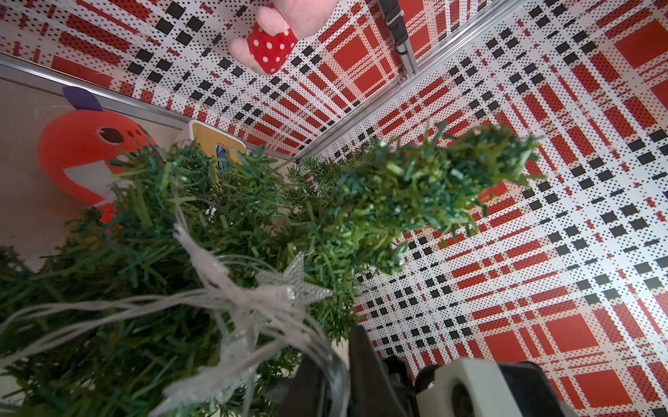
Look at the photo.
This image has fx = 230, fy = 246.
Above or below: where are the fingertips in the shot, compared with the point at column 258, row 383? above
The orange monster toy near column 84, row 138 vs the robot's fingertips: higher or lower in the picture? higher
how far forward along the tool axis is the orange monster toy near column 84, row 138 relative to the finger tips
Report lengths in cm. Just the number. 20.3
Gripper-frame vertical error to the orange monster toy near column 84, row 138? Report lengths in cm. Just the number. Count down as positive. -3.4
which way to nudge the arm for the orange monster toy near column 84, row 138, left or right left
